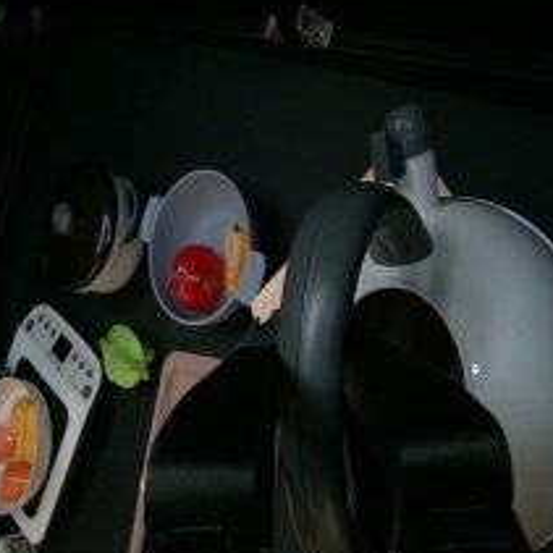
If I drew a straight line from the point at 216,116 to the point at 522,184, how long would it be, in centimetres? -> Somewhere around 34.0 centimetres.
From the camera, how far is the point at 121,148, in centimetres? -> That's 57.5 centimetres.
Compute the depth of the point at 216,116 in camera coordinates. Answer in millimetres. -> Roughly 509 millimetres from the viewpoint.
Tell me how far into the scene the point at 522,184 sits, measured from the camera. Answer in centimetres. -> About 35.0 centimetres from the camera.
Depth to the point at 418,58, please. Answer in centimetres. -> The depth is 38.7 centimetres.
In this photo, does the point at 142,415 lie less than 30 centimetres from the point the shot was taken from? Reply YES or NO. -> NO
